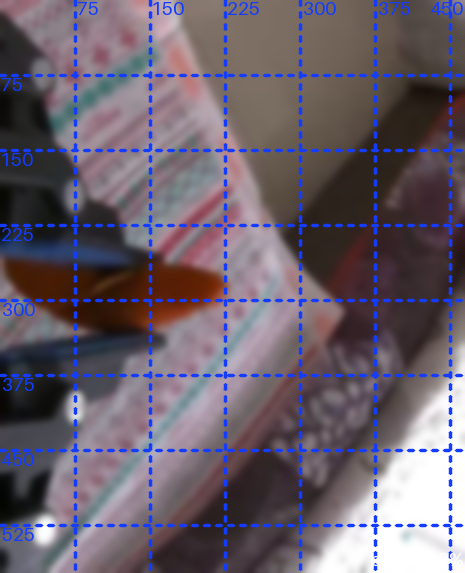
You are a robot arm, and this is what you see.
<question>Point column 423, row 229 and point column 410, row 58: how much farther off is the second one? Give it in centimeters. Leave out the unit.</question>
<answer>30</answer>
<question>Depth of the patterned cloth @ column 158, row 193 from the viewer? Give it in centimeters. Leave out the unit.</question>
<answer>36</answer>
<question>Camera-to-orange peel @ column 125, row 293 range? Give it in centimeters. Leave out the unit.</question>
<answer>11</answer>
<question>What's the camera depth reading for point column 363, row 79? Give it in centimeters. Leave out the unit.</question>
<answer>96</answer>
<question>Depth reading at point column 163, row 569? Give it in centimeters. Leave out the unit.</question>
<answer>51</answer>
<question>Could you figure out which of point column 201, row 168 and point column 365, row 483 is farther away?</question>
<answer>point column 365, row 483</answer>
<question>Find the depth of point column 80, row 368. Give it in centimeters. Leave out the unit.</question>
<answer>8</answer>
